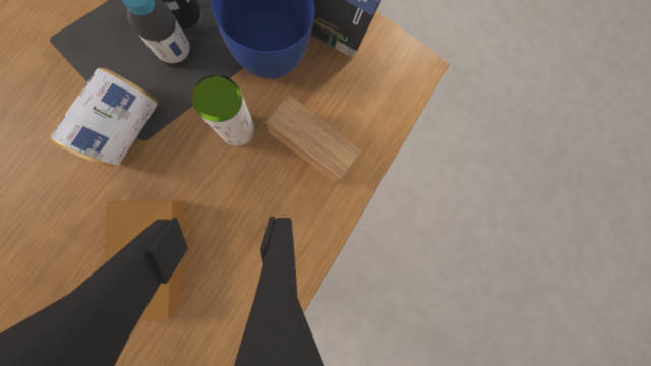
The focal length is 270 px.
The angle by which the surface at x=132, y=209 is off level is 0 degrees.
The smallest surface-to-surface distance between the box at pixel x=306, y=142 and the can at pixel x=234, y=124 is 2.1 cm.
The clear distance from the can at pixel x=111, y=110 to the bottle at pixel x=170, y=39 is 5.7 cm.
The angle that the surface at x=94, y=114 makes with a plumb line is 79 degrees.
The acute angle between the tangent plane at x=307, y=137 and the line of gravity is 90 degrees.
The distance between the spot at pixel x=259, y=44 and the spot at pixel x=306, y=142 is 19.0 cm.
